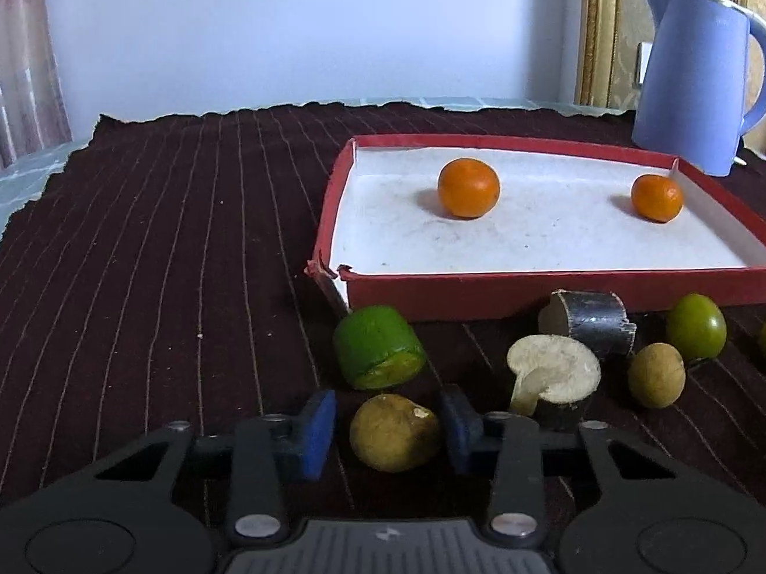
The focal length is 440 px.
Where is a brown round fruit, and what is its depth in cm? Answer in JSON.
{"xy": [394, 433], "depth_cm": 12.7}
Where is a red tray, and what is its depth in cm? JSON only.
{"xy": [568, 281], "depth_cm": 18.8}
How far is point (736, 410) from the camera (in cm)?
15.4
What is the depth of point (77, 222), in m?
0.31
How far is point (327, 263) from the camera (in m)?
0.20
